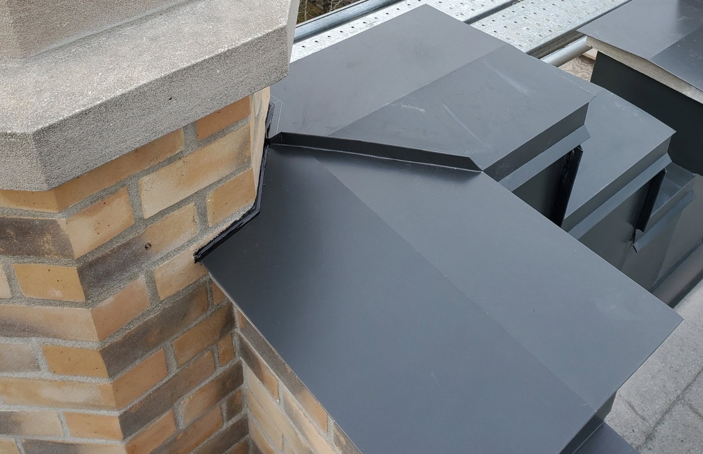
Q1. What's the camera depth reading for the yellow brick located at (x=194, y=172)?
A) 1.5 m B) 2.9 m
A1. A

